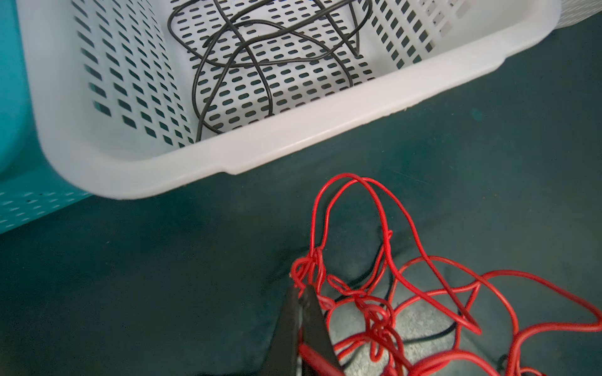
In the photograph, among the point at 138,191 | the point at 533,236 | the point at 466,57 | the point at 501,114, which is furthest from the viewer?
the point at 501,114

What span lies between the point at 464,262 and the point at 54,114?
0.27 metres

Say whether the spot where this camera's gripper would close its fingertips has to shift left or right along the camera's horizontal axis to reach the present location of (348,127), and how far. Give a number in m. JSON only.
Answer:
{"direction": "right", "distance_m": 0.023}

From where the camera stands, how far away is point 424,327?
0.17 m

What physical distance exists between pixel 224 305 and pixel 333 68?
22.3cm

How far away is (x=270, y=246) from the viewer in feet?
0.57

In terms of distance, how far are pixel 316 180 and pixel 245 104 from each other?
9.6 cm

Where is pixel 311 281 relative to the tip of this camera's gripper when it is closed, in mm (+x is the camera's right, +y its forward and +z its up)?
(12, 69, -22)

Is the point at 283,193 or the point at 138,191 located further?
the point at 283,193

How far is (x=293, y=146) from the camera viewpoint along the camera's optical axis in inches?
3.40

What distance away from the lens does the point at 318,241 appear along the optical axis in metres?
0.18

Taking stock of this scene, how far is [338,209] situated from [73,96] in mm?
172

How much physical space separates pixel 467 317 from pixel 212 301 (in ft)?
0.66

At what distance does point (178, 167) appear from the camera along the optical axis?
0.08 m

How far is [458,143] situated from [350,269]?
158mm

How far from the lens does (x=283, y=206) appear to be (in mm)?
184

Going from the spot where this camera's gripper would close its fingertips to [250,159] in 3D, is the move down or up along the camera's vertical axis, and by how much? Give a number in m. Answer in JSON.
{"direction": "up", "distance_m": 0.059}

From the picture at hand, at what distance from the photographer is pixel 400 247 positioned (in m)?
0.18

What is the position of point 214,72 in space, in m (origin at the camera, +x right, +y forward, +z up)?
(-0.082, 0.207, 0.099)

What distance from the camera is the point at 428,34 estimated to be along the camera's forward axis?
0.17 m

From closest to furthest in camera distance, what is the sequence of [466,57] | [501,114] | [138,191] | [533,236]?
[138,191], [466,57], [533,236], [501,114]

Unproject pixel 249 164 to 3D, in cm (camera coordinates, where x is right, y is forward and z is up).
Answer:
(-1.9, 8.4, 0.6)

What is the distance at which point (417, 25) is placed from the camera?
0.18 meters

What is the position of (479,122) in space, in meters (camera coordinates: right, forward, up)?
(0.186, 0.214, 0.055)

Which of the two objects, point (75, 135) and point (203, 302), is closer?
point (75, 135)

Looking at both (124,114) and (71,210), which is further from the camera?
(71,210)

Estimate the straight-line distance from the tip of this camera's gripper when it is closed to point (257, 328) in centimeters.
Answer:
8.9
